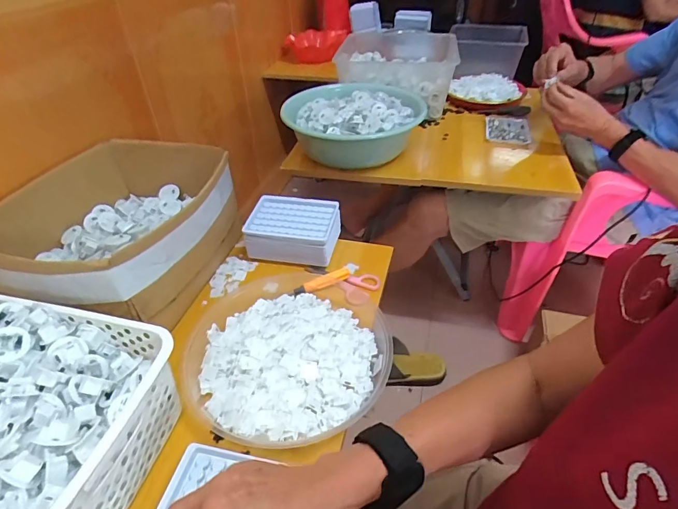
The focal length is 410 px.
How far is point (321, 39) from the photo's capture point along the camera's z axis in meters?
1.355

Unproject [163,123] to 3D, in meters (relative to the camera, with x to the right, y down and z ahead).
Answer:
(-0.452, -0.338, 1.057)

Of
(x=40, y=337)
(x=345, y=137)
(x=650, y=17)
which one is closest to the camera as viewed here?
(x=40, y=337)

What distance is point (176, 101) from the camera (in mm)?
1012

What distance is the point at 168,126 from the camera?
1.072 m

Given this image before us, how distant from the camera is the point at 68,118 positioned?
77.7 cm

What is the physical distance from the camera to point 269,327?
1.668ft

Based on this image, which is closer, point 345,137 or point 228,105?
point 345,137

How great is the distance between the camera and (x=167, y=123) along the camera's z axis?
3.482ft

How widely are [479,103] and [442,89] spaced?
0.118 metres

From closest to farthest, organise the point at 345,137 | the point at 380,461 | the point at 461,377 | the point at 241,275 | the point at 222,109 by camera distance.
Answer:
the point at 380,461, the point at 241,275, the point at 345,137, the point at 461,377, the point at 222,109

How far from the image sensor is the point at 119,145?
62.9 centimetres

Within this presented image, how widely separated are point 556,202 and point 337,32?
2.738ft

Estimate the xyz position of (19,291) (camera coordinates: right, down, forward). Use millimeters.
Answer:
(-362, 42, 466)

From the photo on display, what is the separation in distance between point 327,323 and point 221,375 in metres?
0.139

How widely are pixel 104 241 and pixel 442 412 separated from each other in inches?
19.19

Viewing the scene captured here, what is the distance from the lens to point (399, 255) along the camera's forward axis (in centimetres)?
107.3

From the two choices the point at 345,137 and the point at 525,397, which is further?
the point at 345,137

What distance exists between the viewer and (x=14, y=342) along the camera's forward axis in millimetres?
394

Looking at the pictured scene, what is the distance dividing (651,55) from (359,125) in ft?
2.578

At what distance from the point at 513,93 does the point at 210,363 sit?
1.070 meters

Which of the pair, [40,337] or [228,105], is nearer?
[40,337]

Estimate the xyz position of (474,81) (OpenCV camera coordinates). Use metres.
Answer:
(0.385, -0.490, 1.165)
